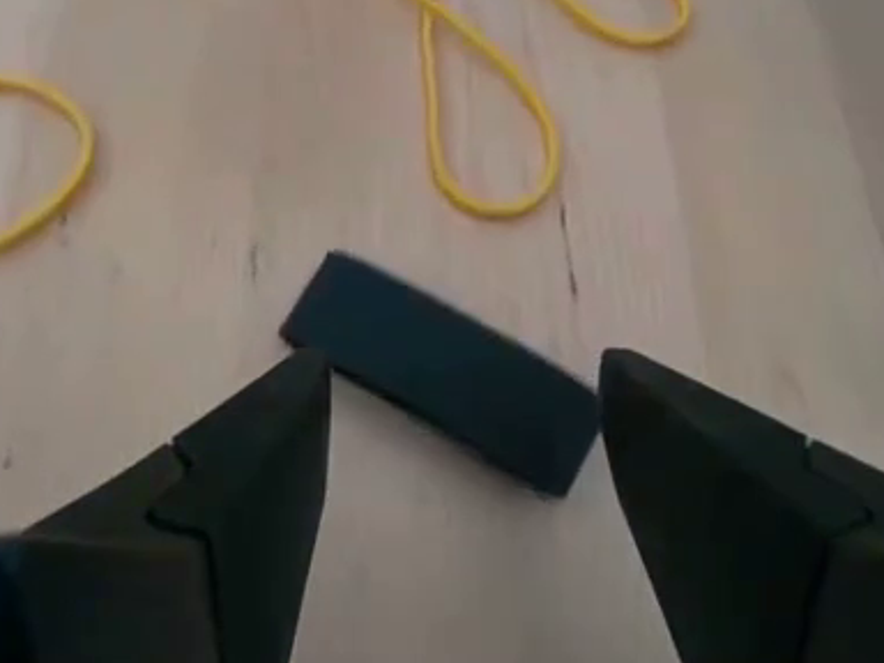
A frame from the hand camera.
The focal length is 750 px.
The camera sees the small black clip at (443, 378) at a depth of 0.13 meters.
